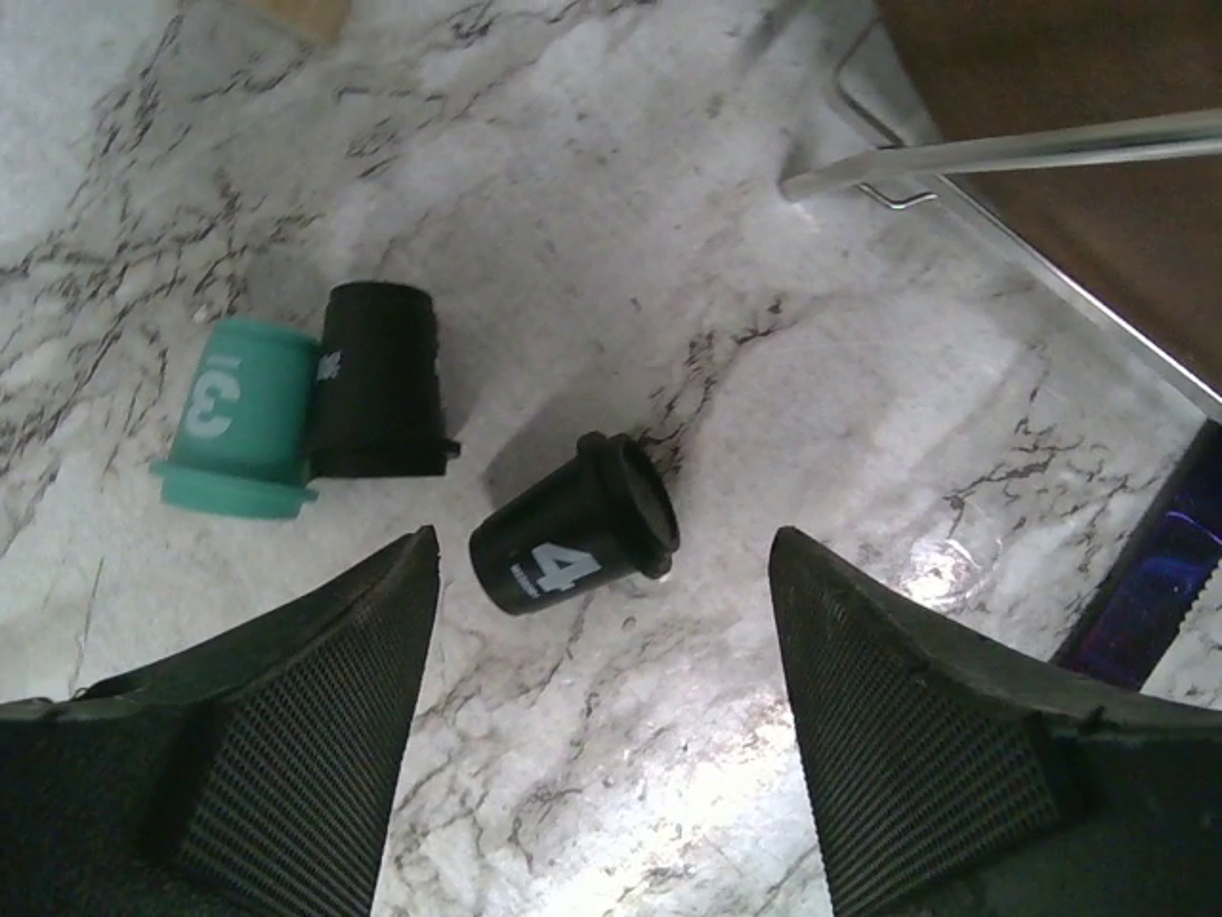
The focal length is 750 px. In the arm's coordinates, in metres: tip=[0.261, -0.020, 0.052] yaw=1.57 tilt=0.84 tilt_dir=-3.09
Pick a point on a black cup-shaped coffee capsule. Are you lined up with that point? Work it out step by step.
Black cup-shaped coffee capsule: at (596, 524)
Going straight down, the gripper lands at: (592, 544)
Offset right in the picture ≈ 0.001 m
Offset up in the picture ≈ 0.005 m
Picture right, in the arm's axes = (cos(yaw), sin(yaw)) = (cos(1.57), sin(1.57)) = (0.001, 1.000)
Picture up, in the arm's axes = (-sin(yaw), cos(yaw)) = (-1.000, 0.001)
Move = offset right × picture right + offset up × picture up = 0.001 × (0.001, 1.000) + 0.005 × (-1.000, 0.001) = (-0.005, 0.001) m
Target = tip + move = (0.261, -0.020) + (-0.005, 0.001) = (0.256, -0.019) m
Length of the move = √((-0.005)² + 0.001²) = 0.005 m
Lined up (within 0.02 m)? 0.005 < 0.02, so yes
